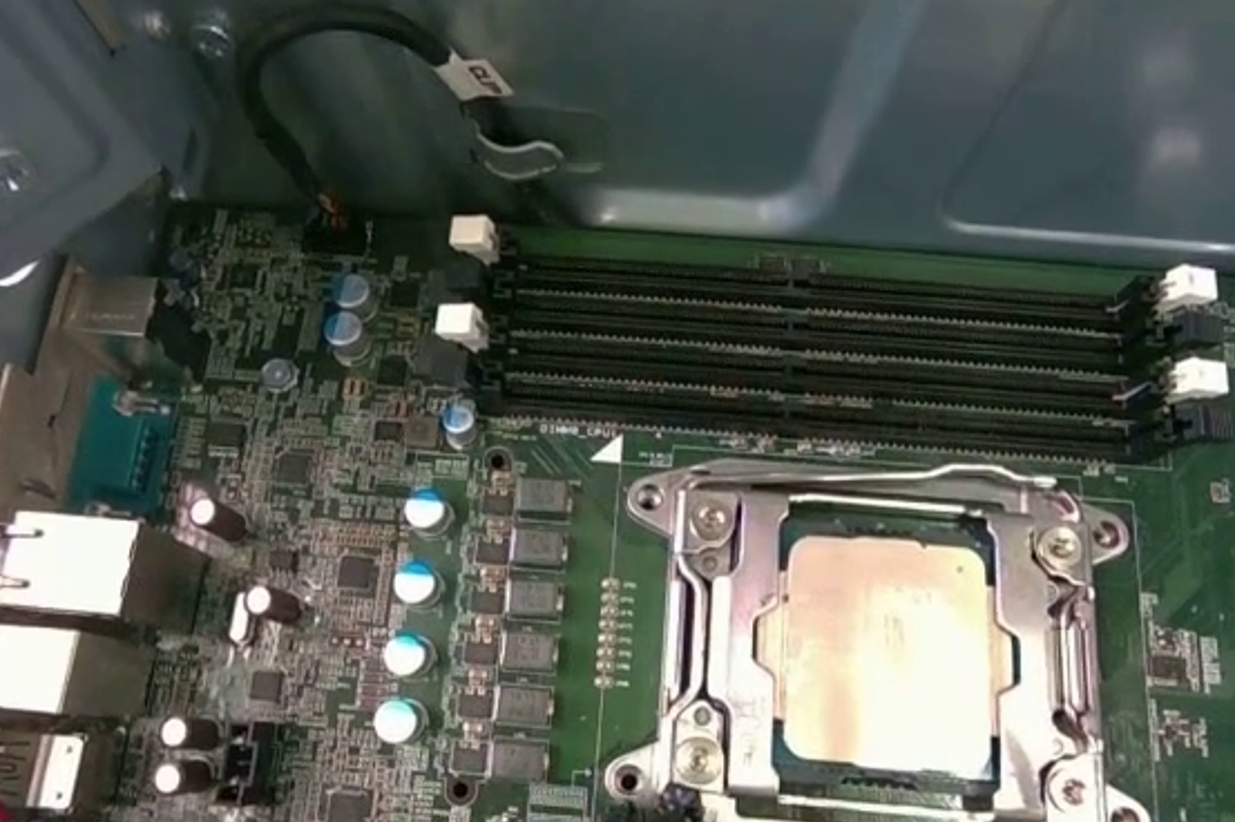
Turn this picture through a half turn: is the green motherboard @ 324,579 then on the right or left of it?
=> right
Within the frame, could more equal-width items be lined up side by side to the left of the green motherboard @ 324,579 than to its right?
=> no
